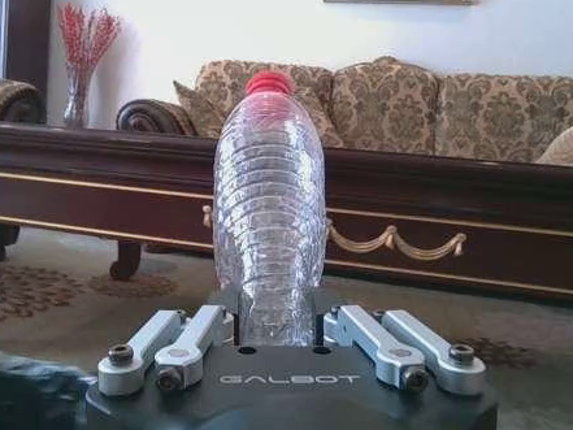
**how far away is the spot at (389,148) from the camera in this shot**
Close to 2549 mm.

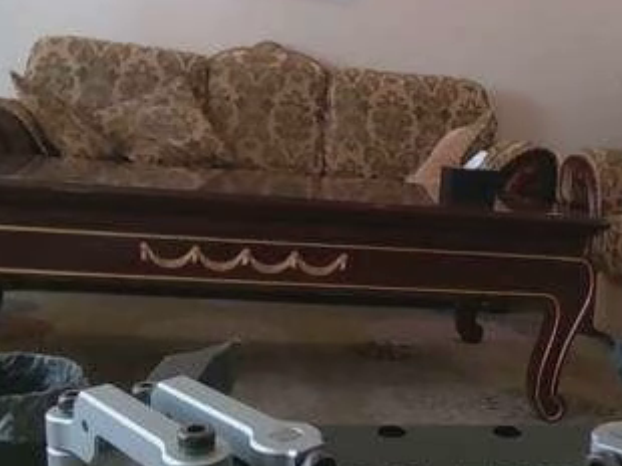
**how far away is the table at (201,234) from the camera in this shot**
Close to 1776 mm.

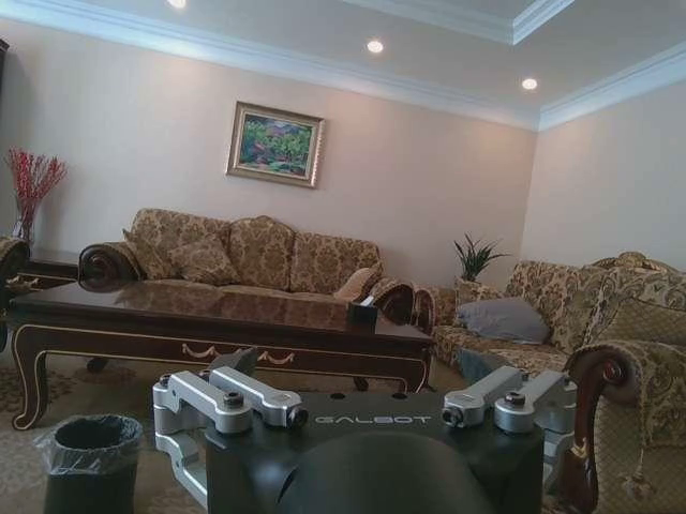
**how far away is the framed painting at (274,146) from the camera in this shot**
Close to 3762 mm.

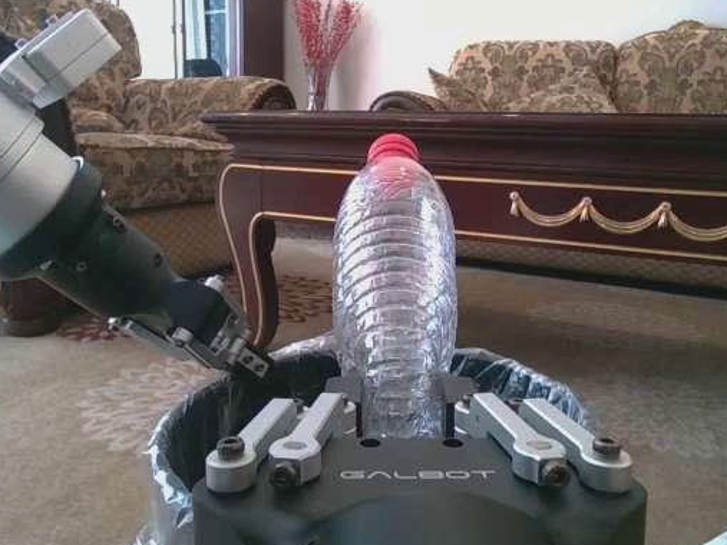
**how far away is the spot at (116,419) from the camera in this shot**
Close to 928 mm.

